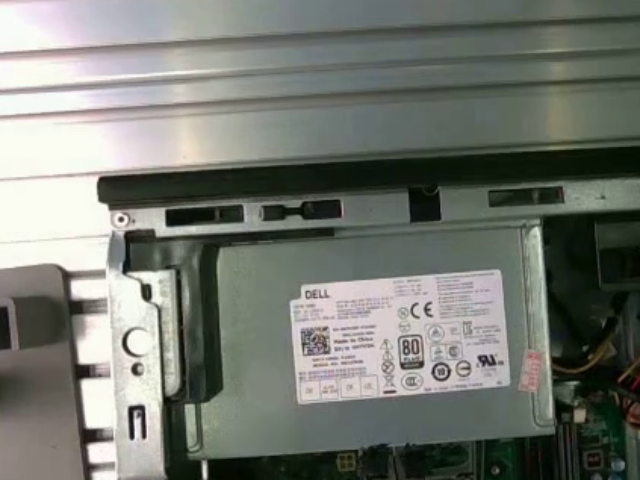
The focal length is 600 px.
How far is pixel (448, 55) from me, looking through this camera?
Around 37.8 centimeters.
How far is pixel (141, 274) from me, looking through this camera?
Around 20.3 centimeters.
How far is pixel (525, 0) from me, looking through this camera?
Around 37.9 centimeters.
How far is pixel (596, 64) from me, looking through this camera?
Around 37.5 centimeters.
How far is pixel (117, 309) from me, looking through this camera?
Around 20.2 centimeters.
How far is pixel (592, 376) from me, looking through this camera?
Around 33.4 centimeters.
